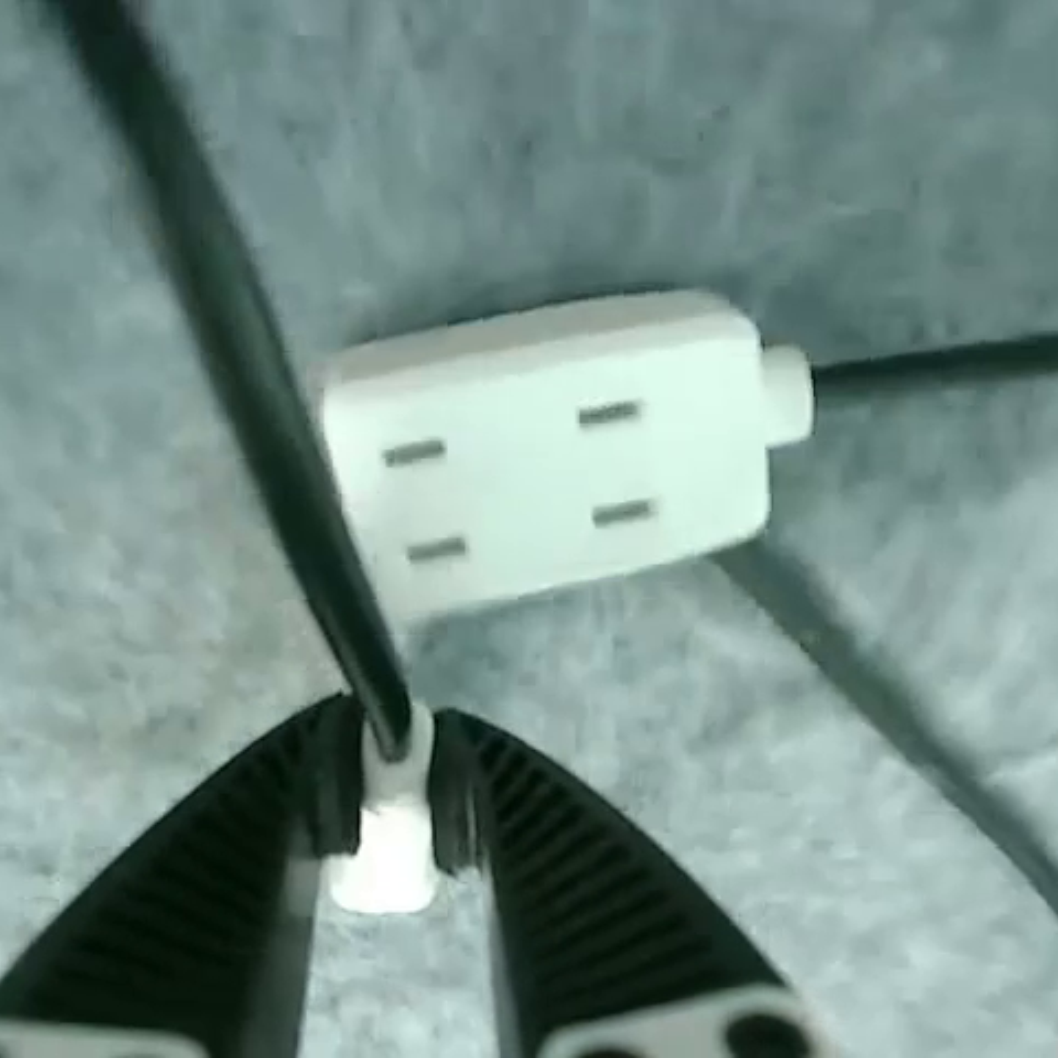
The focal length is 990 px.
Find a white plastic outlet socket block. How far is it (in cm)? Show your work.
Pixel: (576, 441)
Endpoints: (339, 495), (809, 385)
Span in the image = √((809 − 339)² + (495 − 385)²) = 483 px
Physical span ≈ 5.5 cm
Distance = focal length × physical span ÷ span in the image = 990 × 5.5 ÷ 483 = 11.3 cm
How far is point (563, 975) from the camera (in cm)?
8.4
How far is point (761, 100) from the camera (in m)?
0.114
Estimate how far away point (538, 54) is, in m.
0.111
